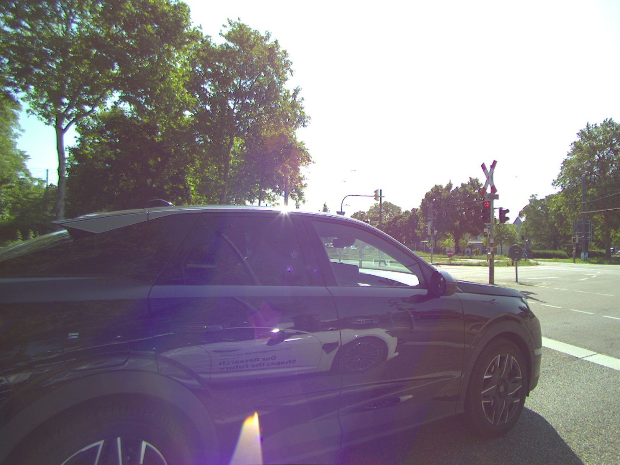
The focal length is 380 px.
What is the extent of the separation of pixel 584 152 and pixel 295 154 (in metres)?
48.9

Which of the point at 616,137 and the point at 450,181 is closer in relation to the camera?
the point at 616,137

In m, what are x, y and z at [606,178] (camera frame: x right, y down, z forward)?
(36.23, -6.38, 48.23)

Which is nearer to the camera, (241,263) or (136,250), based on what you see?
(136,250)

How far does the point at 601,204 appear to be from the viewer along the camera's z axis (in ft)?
159

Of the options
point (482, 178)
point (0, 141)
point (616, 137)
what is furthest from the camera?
point (616, 137)

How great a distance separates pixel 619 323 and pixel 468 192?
60569 millimetres

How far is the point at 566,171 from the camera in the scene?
177 feet

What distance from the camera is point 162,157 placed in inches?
1017

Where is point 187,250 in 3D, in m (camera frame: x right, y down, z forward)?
(-0.62, 0.09, 1.90)

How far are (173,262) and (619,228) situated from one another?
78.9 meters

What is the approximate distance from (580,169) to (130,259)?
206 feet

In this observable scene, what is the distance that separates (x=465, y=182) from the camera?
219ft

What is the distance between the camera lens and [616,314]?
8.04 meters

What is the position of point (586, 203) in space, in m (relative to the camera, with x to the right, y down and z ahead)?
(35.34, -3.58, 50.27)

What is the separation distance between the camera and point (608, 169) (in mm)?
48650

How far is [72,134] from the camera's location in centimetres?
1704

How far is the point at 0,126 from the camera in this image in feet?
68.3

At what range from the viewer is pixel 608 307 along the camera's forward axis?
29.5 feet

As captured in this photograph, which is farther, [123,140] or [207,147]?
[123,140]

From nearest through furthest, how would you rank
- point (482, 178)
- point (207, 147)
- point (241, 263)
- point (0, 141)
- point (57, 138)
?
point (241, 263), point (482, 178), point (57, 138), point (207, 147), point (0, 141)

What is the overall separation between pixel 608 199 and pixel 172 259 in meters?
59.3

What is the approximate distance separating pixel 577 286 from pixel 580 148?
49800 millimetres
